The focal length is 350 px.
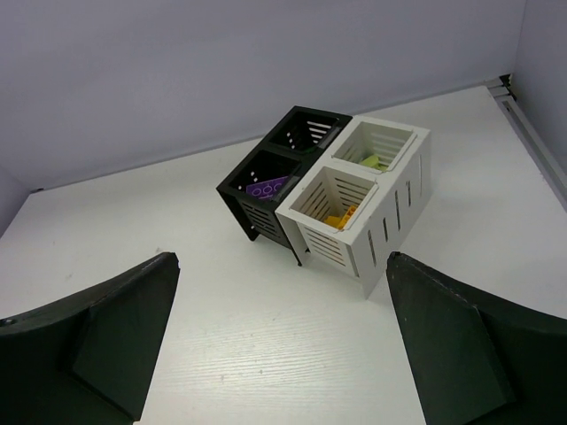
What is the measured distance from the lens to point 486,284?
0.410 meters

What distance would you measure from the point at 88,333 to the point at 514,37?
2.495 ft

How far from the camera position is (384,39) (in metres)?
0.612

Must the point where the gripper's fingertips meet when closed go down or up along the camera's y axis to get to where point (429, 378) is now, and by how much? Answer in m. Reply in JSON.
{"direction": "down", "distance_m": 0.030}

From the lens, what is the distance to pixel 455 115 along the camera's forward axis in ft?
1.983

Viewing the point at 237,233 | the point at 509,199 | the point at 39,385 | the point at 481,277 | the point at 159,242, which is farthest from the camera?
the point at 159,242

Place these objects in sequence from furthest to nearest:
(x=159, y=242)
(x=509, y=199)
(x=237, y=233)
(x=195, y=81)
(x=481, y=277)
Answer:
(x=195, y=81), (x=159, y=242), (x=237, y=233), (x=509, y=199), (x=481, y=277)

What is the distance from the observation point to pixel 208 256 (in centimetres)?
57.9

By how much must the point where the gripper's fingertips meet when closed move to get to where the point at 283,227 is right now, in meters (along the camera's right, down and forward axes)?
(0.004, 0.000, 0.289)

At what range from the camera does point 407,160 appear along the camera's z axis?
0.401 metres

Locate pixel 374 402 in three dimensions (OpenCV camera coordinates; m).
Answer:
(0.101, 0.205, 0.370)

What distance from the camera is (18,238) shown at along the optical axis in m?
0.802

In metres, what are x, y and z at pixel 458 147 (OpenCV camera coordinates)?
(0.286, -0.103, 0.557)

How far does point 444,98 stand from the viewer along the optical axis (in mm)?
640

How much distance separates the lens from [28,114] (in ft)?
2.523

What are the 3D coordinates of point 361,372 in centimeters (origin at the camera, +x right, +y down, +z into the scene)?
(9.2, 18.3, 39.3)

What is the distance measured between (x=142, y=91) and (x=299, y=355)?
59.5 centimetres

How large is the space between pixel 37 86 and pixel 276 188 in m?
0.591

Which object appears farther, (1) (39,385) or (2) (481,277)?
(2) (481,277)

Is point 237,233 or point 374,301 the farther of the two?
point 237,233

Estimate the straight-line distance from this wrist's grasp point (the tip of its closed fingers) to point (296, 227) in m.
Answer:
0.298

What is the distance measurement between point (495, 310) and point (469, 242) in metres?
0.418

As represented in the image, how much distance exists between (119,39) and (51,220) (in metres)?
0.446

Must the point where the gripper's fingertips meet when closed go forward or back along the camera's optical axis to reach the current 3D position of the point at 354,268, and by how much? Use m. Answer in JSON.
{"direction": "forward", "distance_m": 0.283}

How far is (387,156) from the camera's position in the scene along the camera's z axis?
0.489 metres

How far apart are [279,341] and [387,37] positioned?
0.534 metres

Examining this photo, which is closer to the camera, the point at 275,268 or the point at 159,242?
the point at 275,268
